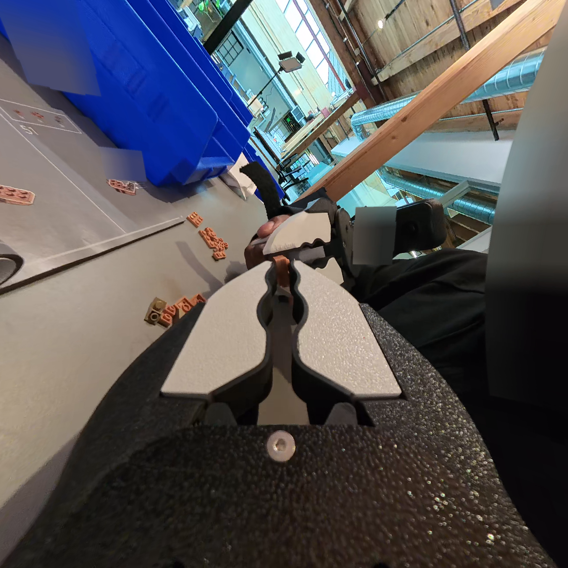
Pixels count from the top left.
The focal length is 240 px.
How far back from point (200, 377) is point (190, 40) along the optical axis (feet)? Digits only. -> 1.4
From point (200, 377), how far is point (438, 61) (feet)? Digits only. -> 16.2
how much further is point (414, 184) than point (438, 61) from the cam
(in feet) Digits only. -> 3.4
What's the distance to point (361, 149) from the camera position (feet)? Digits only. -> 5.2
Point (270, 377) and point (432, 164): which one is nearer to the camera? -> point (270, 377)
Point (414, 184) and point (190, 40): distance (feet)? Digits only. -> 15.6
